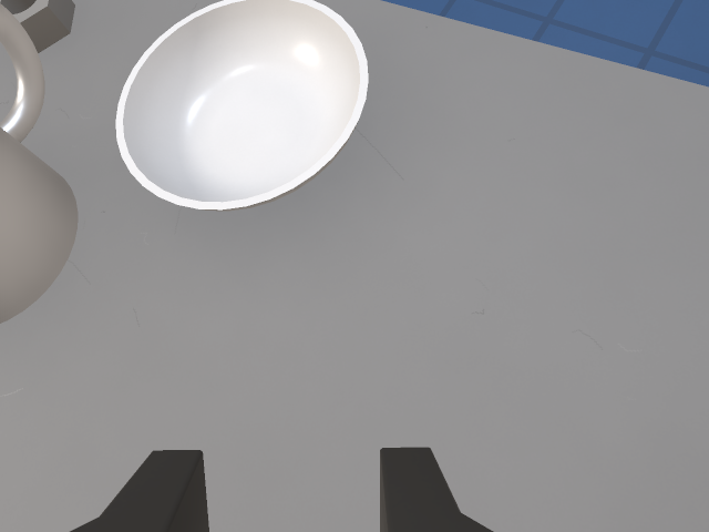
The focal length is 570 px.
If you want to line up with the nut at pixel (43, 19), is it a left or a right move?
Left, no doubt.
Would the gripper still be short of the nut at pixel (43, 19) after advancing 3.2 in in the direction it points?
yes
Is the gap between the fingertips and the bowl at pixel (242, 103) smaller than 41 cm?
yes
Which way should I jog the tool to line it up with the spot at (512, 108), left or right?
Right, I think.
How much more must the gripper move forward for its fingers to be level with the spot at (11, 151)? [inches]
Around 4.9 in forward.
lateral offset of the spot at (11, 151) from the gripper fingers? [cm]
Roughly 11.2 cm to the left for the spot at (11, 151).
